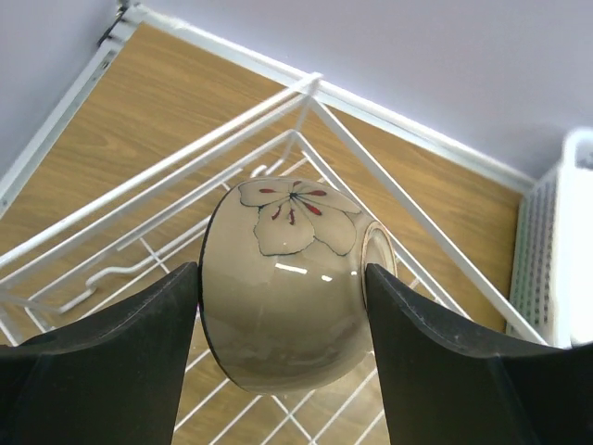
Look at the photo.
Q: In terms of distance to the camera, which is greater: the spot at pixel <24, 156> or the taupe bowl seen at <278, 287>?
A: The spot at pixel <24, 156>.
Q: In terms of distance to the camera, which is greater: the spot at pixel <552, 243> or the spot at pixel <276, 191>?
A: The spot at pixel <552, 243>.
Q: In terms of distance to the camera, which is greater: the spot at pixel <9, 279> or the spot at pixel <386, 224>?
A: The spot at pixel <386, 224>.
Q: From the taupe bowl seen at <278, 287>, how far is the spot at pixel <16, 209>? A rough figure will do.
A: 302 mm.
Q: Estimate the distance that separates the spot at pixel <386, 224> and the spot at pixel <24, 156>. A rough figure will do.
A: 371 mm.
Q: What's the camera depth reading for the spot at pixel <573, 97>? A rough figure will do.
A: 364 mm.
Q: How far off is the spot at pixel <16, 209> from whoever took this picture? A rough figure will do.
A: 316 mm.
